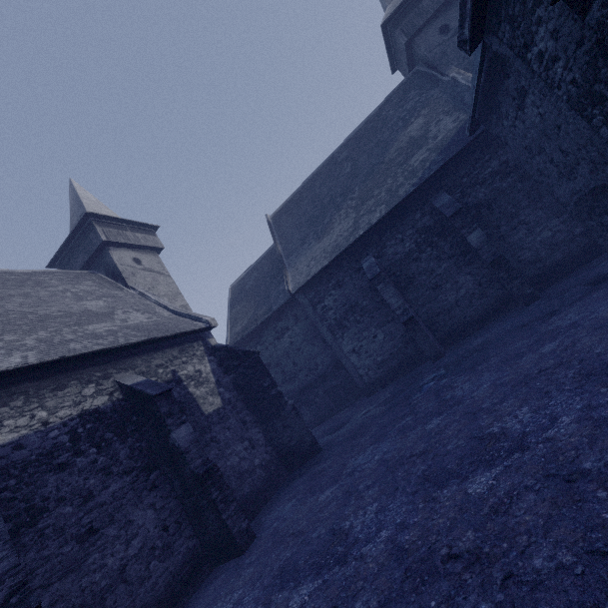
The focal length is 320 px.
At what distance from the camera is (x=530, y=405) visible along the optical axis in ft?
19.2

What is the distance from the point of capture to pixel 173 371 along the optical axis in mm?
11551

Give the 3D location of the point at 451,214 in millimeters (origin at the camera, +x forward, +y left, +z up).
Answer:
(13635, -6291, 3827)

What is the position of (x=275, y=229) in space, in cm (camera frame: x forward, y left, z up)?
(2183, 199, 512)

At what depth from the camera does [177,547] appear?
825 centimetres

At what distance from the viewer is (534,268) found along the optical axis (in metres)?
13.6

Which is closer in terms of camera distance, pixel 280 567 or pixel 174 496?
pixel 280 567

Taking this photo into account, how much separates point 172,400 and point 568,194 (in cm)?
1481

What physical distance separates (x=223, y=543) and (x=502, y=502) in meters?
7.42

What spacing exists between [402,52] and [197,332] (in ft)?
61.1

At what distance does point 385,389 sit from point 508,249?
845 cm

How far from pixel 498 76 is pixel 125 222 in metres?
17.8

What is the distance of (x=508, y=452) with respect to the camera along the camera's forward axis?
5004 millimetres

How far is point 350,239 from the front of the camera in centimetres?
1641

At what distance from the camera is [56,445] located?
7683 mm

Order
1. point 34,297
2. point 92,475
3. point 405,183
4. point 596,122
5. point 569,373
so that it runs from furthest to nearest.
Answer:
point 405,183
point 34,297
point 92,475
point 596,122
point 569,373

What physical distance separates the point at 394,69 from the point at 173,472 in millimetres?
24831

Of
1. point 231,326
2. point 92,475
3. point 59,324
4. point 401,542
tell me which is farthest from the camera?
point 231,326

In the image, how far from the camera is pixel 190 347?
12.9 metres

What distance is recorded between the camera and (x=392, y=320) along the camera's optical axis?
1615 centimetres

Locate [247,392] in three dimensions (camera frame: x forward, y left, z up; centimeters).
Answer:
(1333, 238, -371)

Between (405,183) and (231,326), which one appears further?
(231,326)

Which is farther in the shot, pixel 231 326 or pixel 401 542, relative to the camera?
pixel 231 326
